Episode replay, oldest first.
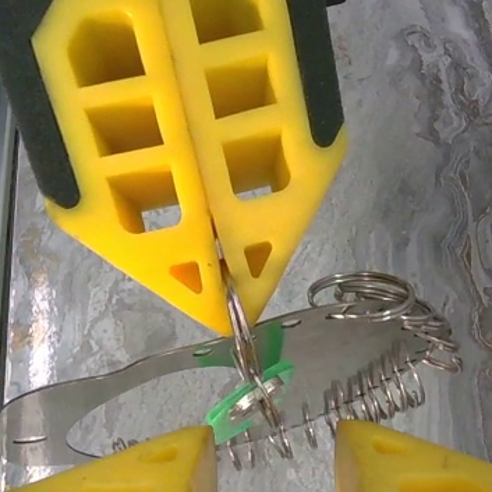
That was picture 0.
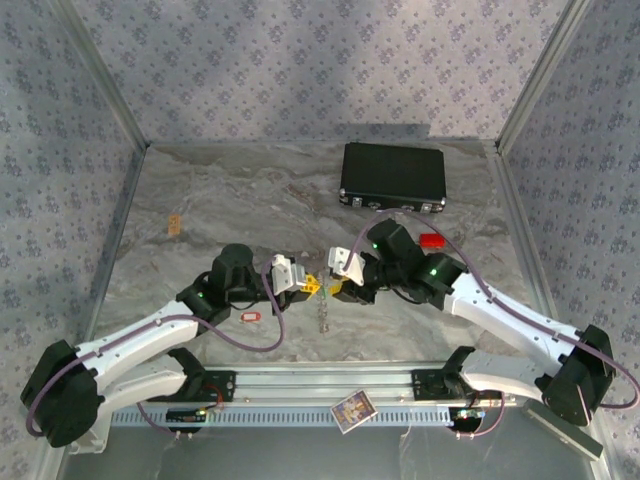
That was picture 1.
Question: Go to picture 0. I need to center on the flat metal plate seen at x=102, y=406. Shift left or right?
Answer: Left.

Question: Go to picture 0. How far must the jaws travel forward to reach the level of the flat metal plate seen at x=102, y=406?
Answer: 142 mm.

